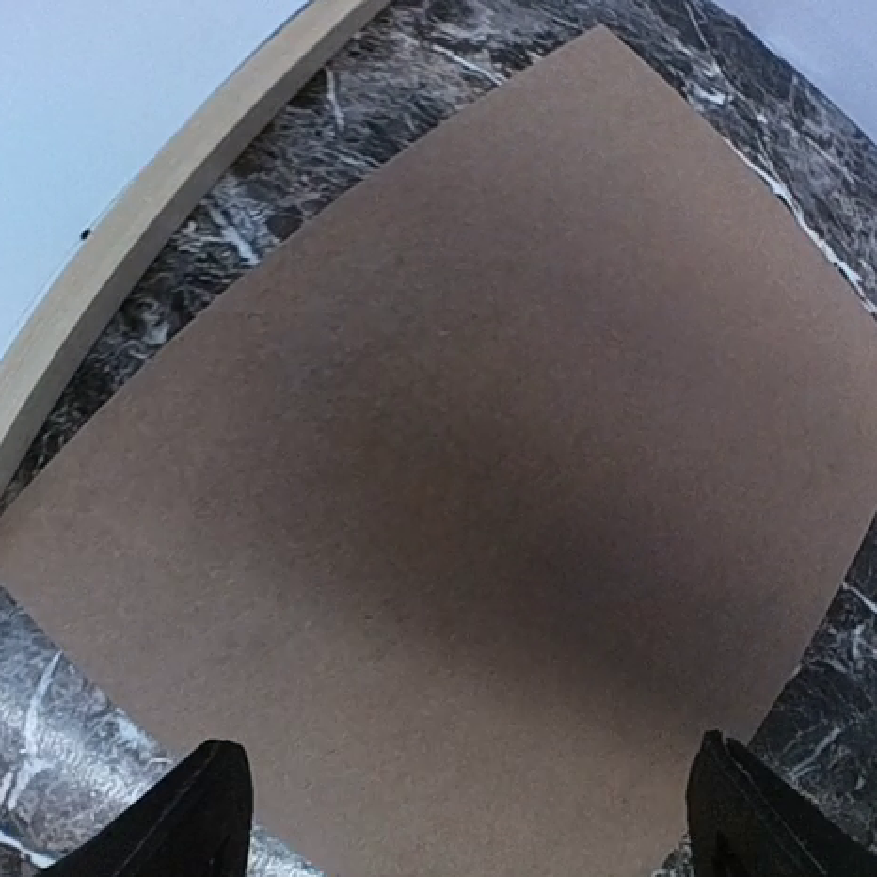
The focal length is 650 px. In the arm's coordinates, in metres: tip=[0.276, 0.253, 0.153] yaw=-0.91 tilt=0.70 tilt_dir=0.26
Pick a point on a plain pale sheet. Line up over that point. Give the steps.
Plain pale sheet: pixel (488, 507)
Spot straight below the gripper: (353, 662)
Gap right in the image ≈ 0.052 m
Gap up in the image ≈ 0.059 m
Image right, in the arm's axes = (cos(yaw), sin(yaw)) = (cos(-0.91), sin(-0.91)) = (0.614, -0.790)
Image up, in the arm's axes = (-sin(yaw), cos(yaw)) = (0.790, 0.614)
Move = gap right × image right + gap up × image up = 0.052 × (0.614, -0.790) + 0.059 × (0.790, 0.614) = (0.079, -0.005) m
Goal = tip + move = (0.276, 0.253) + (0.079, -0.005) = (0.355, 0.248) m
Distance to move = √(0.079² + (-0.005)²) = 0.079 m
Lined up before the move (within 0.02 m)? 0.079 ≥ 0.02, so no
